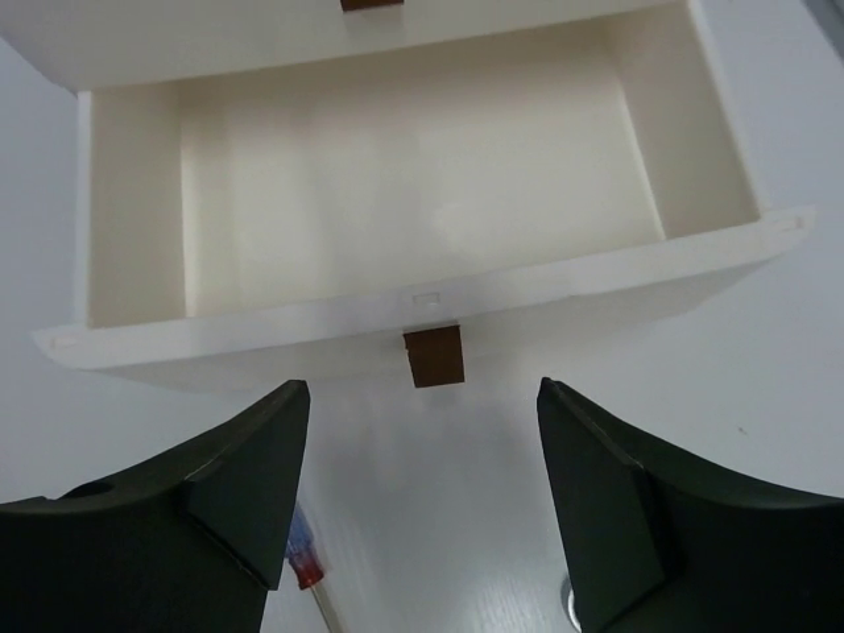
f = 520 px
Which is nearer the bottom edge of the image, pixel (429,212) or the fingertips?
the fingertips
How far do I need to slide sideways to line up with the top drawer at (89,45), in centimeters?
11.6 cm left
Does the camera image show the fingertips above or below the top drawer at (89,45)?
below
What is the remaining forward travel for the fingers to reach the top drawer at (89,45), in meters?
~0.111 m
